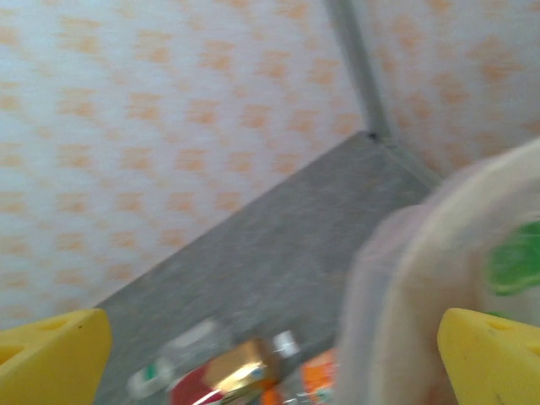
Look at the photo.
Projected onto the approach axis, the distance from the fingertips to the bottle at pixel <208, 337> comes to 26.9 centimeters.
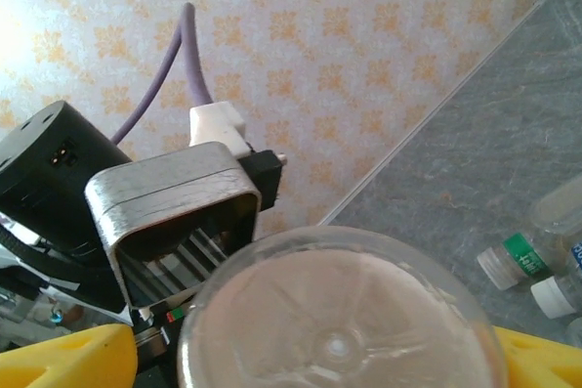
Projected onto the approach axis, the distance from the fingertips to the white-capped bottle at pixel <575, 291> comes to 16.8 centimeters.
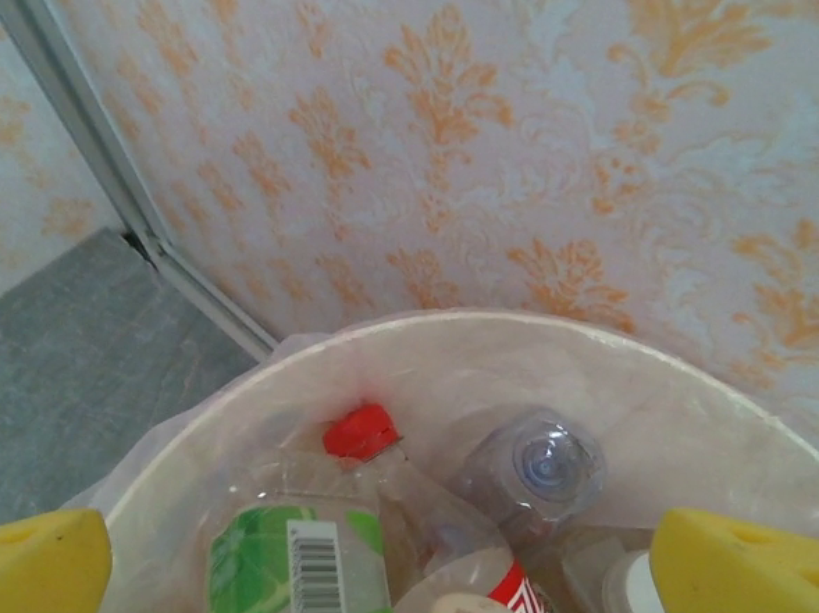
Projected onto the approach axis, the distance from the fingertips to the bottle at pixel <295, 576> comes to 4.6 centimeters.
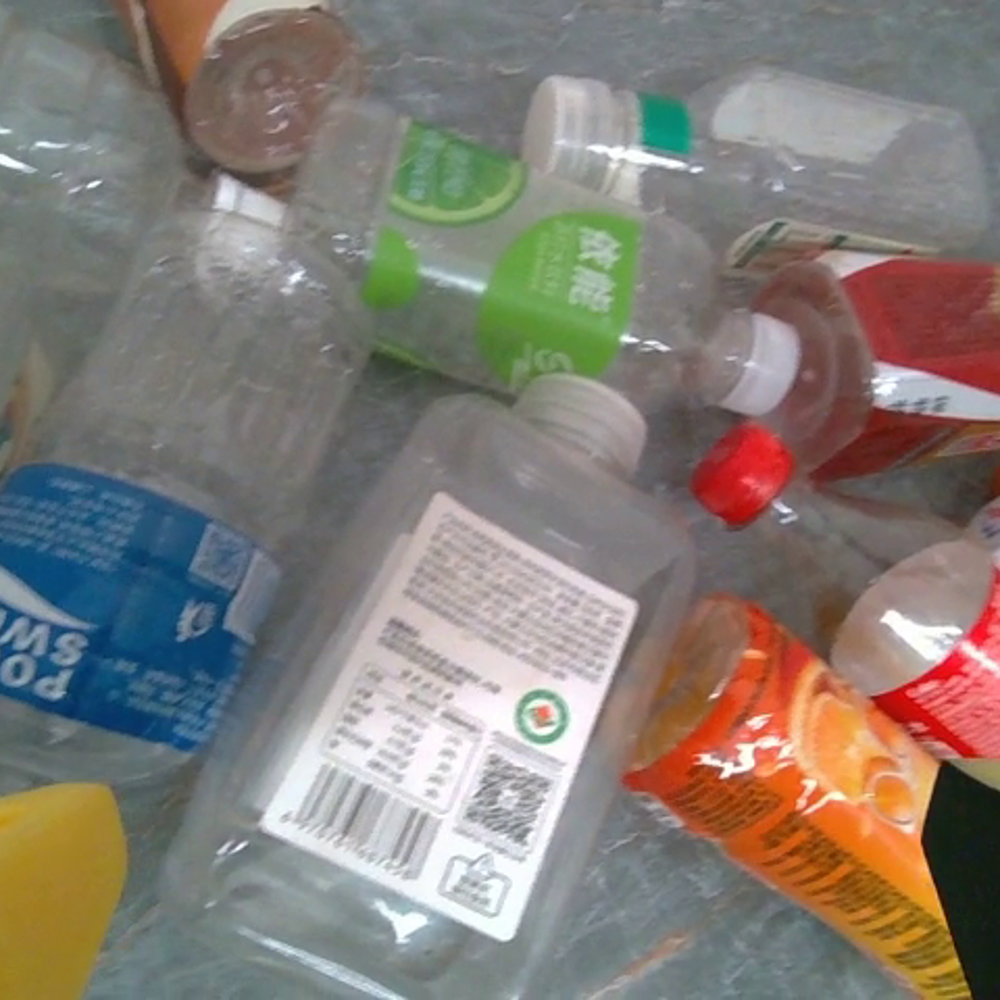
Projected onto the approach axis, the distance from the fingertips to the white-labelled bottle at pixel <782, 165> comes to 22.6 centimeters.
